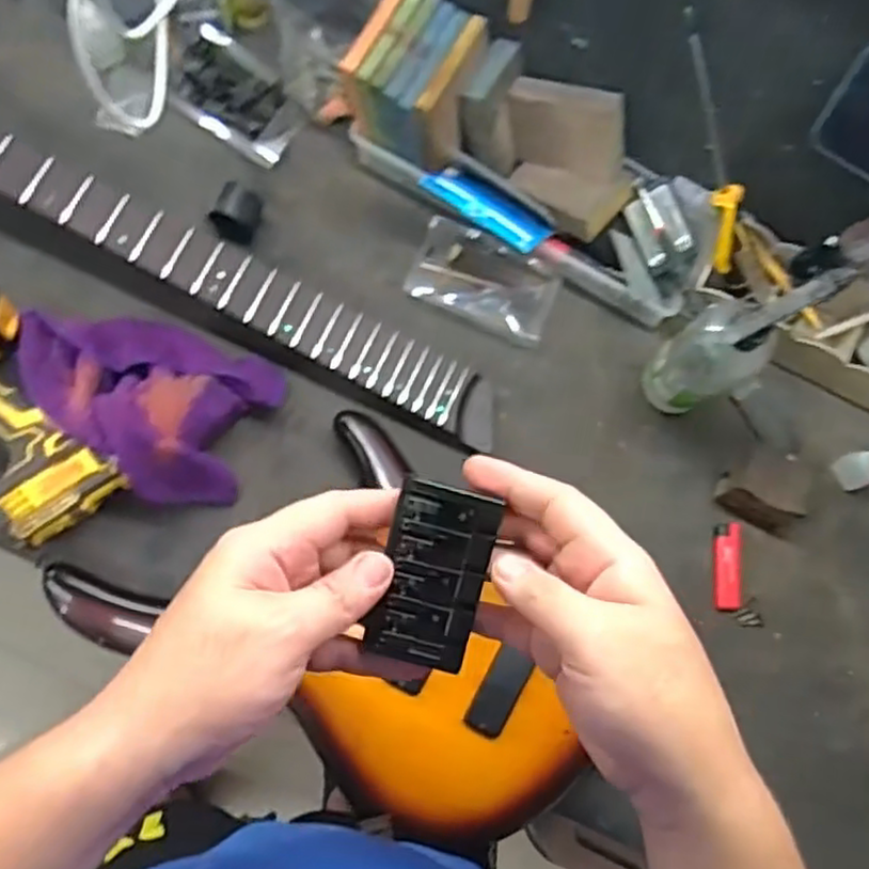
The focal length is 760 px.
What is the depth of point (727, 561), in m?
0.726
